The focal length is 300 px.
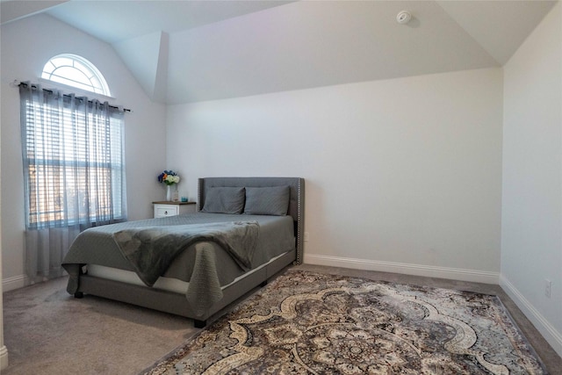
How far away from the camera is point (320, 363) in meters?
1.78

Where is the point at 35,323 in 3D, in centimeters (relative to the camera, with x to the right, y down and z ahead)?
(-183, 101, 227)

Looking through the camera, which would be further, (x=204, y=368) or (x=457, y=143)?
(x=457, y=143)

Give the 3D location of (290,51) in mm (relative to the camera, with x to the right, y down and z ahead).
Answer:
(109, -1614, 3615)

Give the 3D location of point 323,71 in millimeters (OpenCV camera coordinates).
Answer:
(522, -1421, 3738)

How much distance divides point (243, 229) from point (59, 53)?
296 cm

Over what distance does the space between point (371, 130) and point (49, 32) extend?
12.4 ft

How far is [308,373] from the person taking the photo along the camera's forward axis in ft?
5.53

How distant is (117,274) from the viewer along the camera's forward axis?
2600 millimetres

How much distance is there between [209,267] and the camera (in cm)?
217

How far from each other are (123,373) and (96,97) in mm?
3334

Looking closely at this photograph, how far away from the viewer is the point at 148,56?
4016mm

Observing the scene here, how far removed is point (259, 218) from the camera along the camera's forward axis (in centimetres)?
357

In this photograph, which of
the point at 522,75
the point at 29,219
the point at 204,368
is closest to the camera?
the point at 204,368

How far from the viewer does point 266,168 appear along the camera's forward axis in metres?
4.25

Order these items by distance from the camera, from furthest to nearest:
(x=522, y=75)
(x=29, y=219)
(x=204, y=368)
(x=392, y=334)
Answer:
(x=29, y=219), (x=522, y=75), (x=392, y=334), (x=204, y=368)

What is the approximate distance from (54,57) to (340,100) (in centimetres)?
332

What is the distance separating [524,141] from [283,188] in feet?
8.17

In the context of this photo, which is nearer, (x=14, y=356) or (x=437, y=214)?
(x=14, y=356)

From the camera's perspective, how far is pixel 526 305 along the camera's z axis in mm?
2441

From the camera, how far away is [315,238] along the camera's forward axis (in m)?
4.02

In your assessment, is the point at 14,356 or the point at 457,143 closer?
the point at 14,356

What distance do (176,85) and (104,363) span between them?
3763 mm
